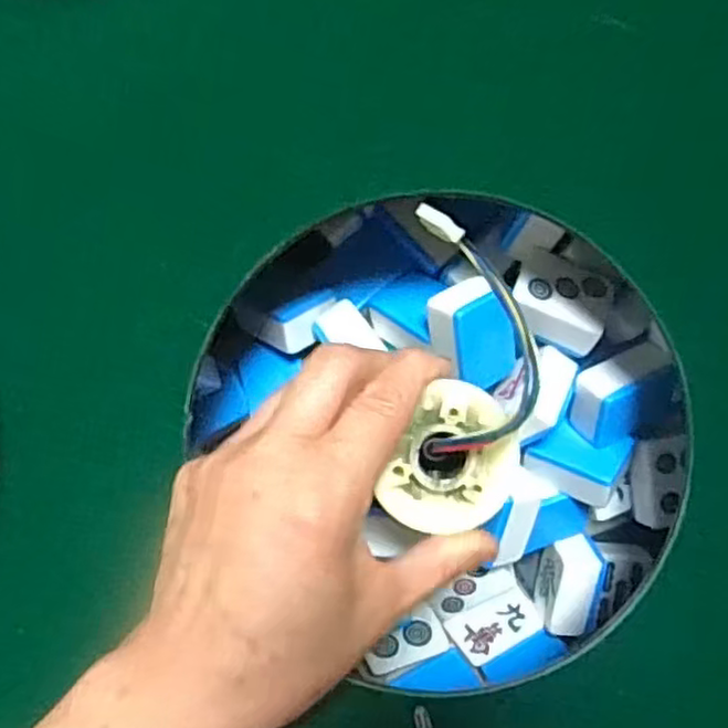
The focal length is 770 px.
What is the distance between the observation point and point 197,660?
0.787 feet

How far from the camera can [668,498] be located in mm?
381

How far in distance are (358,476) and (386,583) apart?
0.144 feet

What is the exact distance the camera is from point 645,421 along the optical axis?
0.373 meters

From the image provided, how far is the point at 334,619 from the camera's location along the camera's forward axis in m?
0.245

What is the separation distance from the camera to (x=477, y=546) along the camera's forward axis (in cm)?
28.1

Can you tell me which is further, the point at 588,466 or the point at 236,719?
the point at 588,466

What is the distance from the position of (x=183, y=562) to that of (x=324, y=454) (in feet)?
0.208

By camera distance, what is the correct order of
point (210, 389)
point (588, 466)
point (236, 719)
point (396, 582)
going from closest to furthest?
point (236, 719) → point (396, 582) → point (588, 466) → point (210, 389)

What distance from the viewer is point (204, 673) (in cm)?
23.8

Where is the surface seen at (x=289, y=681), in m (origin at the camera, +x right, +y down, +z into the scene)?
(-0.024, 0.103, 0.242)

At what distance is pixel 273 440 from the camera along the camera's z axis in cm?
25.5

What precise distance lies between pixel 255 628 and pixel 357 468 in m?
0.060

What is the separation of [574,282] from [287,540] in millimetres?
196

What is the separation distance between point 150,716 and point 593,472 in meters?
0.224

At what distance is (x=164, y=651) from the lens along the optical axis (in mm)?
246

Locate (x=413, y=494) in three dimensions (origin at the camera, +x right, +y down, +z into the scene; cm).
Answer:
(1.9, 5.1, 29.2)

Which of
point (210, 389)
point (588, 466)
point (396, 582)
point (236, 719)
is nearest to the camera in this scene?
point (236, 719)

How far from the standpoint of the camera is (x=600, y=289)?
35.5 centimetres

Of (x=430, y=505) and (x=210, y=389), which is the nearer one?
(x=430, y=505)

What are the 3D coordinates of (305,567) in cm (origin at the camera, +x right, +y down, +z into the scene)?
(-1.8, 6.4, 23.6)

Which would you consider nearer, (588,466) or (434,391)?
(434,391)
